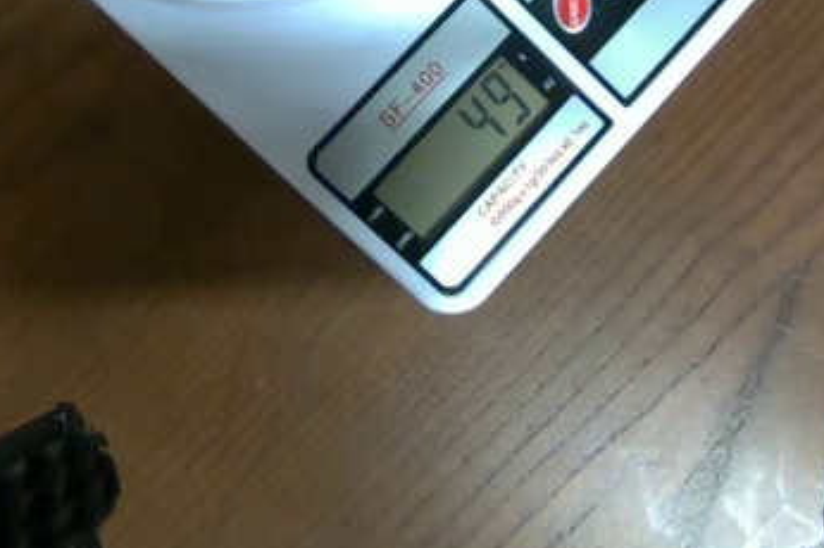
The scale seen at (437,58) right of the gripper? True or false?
false

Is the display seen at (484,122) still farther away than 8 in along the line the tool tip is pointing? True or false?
false

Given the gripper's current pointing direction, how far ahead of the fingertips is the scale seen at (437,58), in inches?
5.3 in

